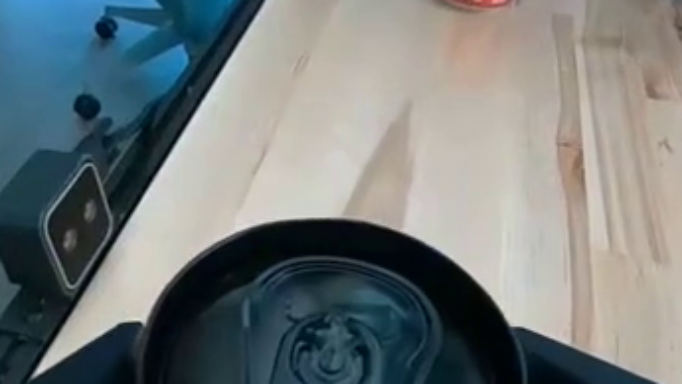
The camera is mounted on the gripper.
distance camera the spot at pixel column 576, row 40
about 0.494 m
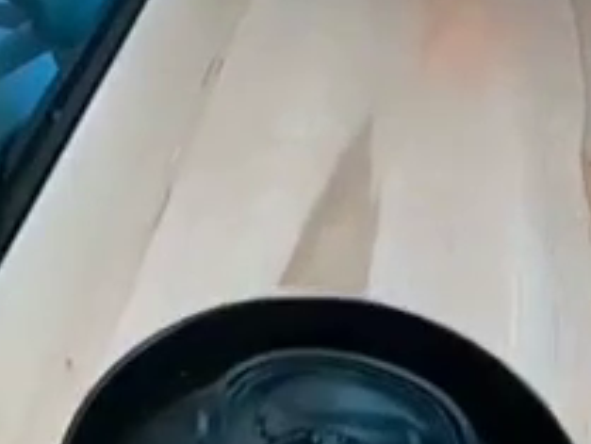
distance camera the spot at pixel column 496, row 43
about 0.472 m
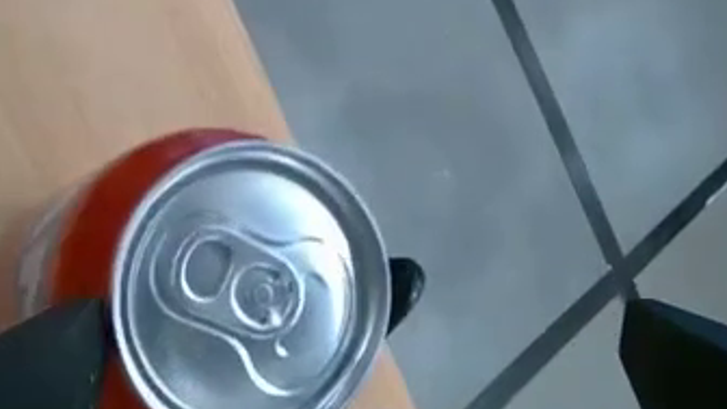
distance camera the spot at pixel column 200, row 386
about 0.115 m
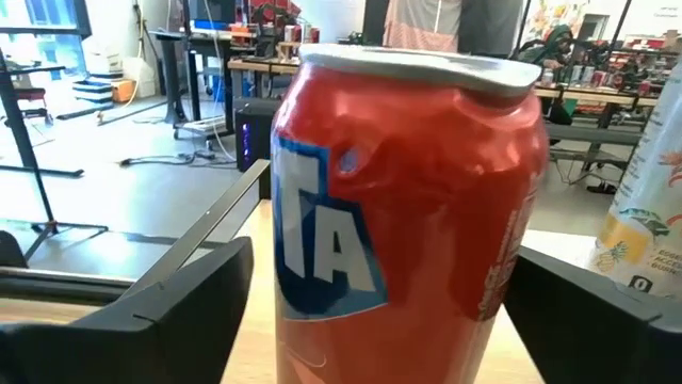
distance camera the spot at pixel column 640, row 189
about 0.170 m
